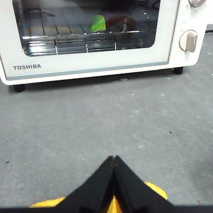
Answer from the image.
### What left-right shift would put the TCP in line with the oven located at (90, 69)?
4.1 cm left

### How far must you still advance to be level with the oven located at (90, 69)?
about 29.7 cm

